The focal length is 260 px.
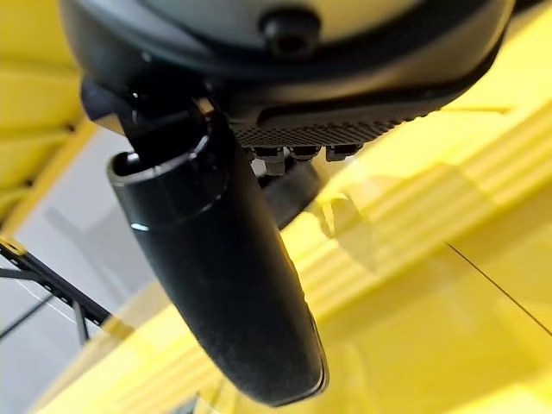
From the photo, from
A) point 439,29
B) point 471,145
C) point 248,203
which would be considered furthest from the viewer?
point 471,145

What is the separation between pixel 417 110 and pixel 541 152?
16.1 cm

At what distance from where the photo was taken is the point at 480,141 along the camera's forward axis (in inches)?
6.58

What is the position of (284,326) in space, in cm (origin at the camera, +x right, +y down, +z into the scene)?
(0.3, 3.0, 7.2)

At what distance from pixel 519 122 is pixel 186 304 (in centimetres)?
20.9

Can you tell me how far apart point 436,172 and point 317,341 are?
0.143 m

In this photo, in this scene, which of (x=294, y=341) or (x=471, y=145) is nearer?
(x=294, y=341)

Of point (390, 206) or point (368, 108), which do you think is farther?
point (390, 206)

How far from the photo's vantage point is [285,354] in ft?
0.246

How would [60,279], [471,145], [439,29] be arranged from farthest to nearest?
1. [60,279]
2. [471,145]
3. [439,29]

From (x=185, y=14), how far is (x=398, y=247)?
0.583ft

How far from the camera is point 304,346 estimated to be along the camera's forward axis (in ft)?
0.257

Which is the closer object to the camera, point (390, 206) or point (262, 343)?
point (262, 343)

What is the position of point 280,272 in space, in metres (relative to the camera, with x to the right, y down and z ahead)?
(0.002, 0.015, 0.069)

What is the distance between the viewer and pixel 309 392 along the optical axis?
85 mm

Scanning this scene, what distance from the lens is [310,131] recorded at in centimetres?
7.0

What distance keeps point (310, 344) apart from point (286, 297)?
2.2 centimetres

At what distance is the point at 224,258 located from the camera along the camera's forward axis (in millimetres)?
59

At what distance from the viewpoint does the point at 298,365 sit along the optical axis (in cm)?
7.8

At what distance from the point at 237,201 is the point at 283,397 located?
64mm

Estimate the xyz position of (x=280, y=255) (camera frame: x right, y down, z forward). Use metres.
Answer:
(0.002, 0.011, 0.070)

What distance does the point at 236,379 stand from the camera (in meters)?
0.076

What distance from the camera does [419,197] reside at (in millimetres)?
175
